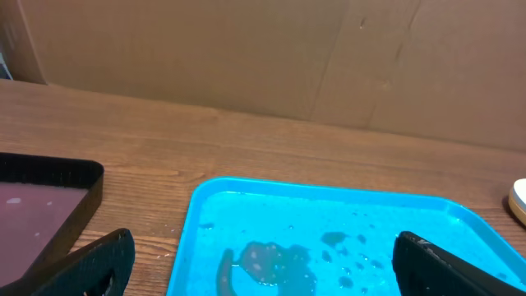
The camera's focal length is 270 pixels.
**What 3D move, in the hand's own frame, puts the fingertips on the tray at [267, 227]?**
Right 0.4cm, down 15.3cm, forward 17.6cm.

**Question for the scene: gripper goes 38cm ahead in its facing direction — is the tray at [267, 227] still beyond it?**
No.

